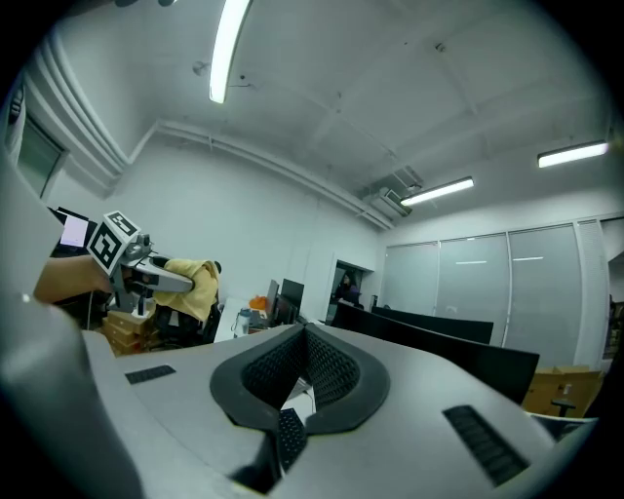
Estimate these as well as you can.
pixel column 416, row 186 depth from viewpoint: 1.8 meters
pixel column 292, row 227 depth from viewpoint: 2.4 meters
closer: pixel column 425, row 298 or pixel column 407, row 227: pixel column 425, row 298
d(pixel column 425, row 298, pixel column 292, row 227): 2.7 meters
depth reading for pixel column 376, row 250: 3.4 meters
